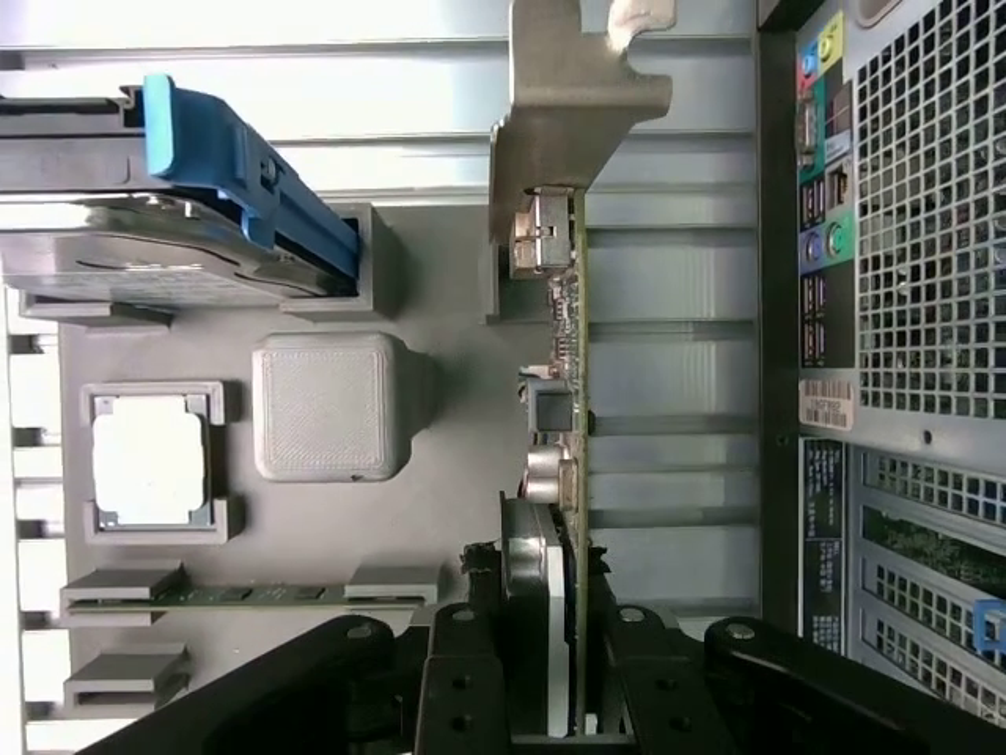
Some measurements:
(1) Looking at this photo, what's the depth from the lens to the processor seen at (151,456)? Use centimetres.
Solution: The depth is 24.3 cm.
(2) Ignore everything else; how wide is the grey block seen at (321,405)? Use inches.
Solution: Looks like 1.1 in.
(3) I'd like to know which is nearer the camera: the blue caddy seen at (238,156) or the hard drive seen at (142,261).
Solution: Closer: the blue caddy
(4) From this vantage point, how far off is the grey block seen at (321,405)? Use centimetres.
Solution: Maybe 11.7 cm.
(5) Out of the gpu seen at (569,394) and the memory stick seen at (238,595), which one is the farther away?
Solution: The more distant is the memory stick.
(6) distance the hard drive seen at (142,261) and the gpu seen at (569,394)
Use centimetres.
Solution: Estimated: 10.6 cm.
